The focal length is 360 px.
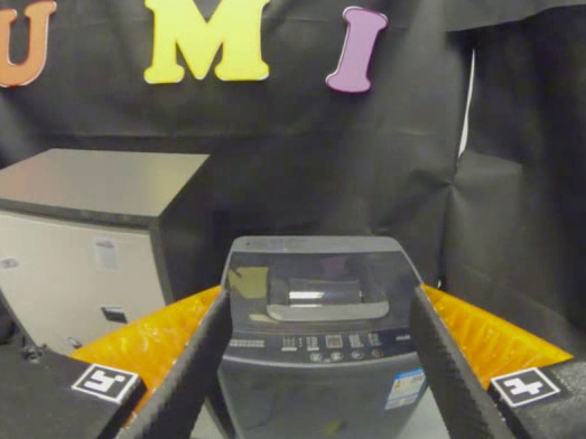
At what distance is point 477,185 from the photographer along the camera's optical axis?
3.128 feet

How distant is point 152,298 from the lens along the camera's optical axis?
0.491 m

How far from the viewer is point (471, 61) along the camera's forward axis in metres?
0.887

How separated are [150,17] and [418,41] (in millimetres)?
811

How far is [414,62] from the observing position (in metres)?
0.948

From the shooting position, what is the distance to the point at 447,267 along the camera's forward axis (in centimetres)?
108.5

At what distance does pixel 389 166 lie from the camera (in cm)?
110.0

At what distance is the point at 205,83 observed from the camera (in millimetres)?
929

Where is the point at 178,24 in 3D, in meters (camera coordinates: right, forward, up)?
(-0.337, 0.822, 0.596)

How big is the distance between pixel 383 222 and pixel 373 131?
1.141 ft

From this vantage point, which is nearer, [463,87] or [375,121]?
[463,87]

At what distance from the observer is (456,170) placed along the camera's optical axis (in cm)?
101.7

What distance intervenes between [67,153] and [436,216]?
1040 mm

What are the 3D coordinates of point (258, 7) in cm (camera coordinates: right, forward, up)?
(-11.4, 83.2, 66.2)

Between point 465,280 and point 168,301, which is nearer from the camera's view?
point 168,301

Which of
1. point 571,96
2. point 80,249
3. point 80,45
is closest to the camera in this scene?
point 80,249

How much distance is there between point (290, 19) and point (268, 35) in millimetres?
85

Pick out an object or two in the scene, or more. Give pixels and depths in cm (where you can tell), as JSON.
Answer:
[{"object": "small grey top-loading washing machine", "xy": [322, 355]}, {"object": "grey cabinet", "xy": [84, 250], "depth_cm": 44.5}]
